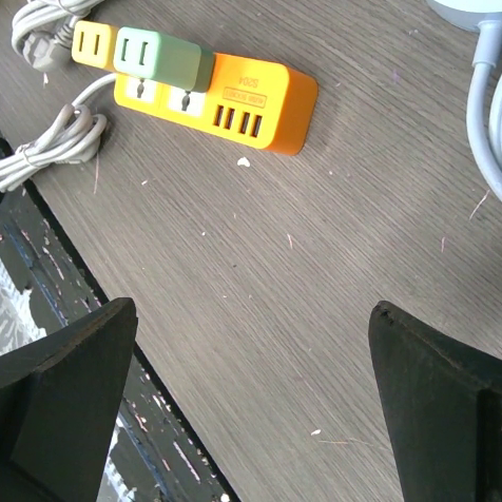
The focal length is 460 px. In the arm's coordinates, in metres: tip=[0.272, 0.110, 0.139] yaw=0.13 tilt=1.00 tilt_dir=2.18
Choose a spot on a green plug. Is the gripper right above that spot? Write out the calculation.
Green plug: at (159, 58)
Going straight down, the gripper lands at: (388, 279)
Offset right in the image ≈ -0.103 m
Offset up in the image ≈ 0.122 m
Image right, in the arm's axes = (cos(yaw), sin(yaw)) = (cos(0.13), sin(0.13)) = (0.992, 0.130)
Image up, in the arm's axes = (-sin(yaw), cos(yaw)) = (-0.130, 0.992)
Move = offset right * image right + offset up * image up = -0.103 * (0.992, 0.130) + 0.122 * (-0.130, 0.992) = (-0.118, 0.108) m
New position = tip + move = (0.272, 0.110) + (-0.118, 0.108) = (0.154, 0.218) m
Length of the move = sqrt((-0.118)^2 + 0.108^2) = 0.160 m
Lined up (within 0.02 m)? 0.160 >= 0.02, so no
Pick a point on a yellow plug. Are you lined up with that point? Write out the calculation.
Yellow plug: at (94, 35)
Going straight down, the gripper lands at: (388, 279)
Offset right in the image ≈ -0.161 m
Offset up in the image ≈ 0.150 m
Image right, in the arm's axes = (cos(yaw), sin(yaw)) = (cos(0.13), sin(0.13)) = (0.992, 0.130)
Image up, in the arm's axes = (-sin(yaw), cos(yaw)) = (-0.130, 0.992)
Move = offset right * image right + offset up * image up = -0.161 * (0.992, 0.130) + 0.150 * (-0.130, 0.992) = (-0.179, 0.128) m
New position = tip + move = (0.272, 0.110) + (-0.179, 0.128) = (0.093, 0.238) m
Length of the move = sqrt((-0.179)^2 + 0.128^2) = 0.220 m
Lined up (within 0.02 m)? 0.220 >= 0.02, so no
